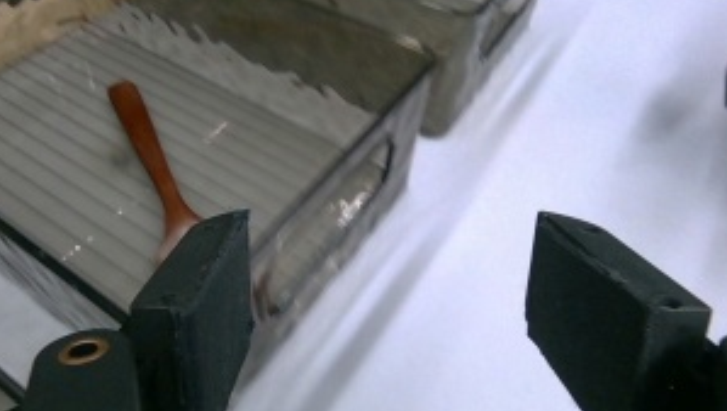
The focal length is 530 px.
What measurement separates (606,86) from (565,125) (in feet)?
0.17

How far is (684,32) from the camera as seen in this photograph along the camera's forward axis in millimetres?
376

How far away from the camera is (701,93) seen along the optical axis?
1.100ft

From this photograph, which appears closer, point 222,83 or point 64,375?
point 64,375

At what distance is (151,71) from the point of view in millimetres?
311

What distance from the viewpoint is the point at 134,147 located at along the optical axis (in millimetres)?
268

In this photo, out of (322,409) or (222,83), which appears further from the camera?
(222,83)

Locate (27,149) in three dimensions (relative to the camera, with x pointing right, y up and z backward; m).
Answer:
(-0.173, 0.029, -0.266)

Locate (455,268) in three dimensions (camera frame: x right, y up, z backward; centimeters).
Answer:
(4.2, -2.9, -24.1)

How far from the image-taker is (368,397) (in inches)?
7.90

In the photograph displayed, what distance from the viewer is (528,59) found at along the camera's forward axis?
345 millimetres

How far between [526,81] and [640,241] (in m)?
0.12

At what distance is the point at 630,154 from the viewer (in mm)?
296

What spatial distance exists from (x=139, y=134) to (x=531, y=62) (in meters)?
0.24

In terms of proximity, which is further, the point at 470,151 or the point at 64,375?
the point at 470,151

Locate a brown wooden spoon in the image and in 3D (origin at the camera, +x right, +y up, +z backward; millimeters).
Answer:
(147, 161), at (-109, 22, -261)

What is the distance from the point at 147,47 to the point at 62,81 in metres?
0.05

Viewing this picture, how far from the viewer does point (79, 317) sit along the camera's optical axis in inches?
7.02
